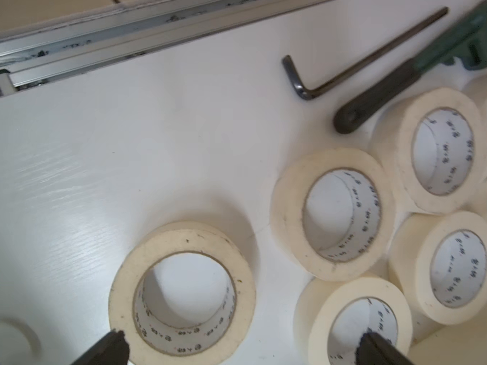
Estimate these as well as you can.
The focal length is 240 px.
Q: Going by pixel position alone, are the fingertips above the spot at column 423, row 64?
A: no
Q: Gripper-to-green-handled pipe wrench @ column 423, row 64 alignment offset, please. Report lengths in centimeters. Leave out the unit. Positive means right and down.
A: (19.0, -10.0)
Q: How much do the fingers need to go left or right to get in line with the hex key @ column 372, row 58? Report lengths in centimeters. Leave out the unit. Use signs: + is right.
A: 13.4
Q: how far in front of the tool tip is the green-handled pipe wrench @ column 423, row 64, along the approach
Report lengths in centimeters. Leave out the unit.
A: 22.8
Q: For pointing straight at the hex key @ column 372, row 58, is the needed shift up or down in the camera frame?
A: up
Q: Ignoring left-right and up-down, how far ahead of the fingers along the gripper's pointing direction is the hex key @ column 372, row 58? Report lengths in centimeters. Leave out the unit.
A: 22.5
